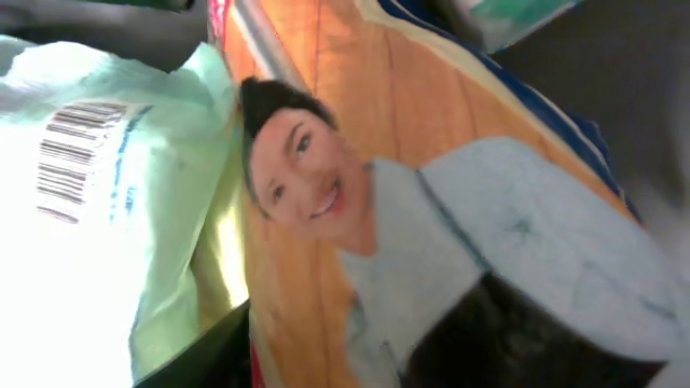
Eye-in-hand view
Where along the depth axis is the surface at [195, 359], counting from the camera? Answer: 6.5 centimetres
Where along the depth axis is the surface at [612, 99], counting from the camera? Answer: 10.6 centimetres
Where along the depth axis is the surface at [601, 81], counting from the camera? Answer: 10.6 centimetres
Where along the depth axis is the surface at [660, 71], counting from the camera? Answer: 10.2 centimetres
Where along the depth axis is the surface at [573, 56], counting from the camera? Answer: 10.5 centimetres
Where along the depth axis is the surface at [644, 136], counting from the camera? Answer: 10.8 centimetres
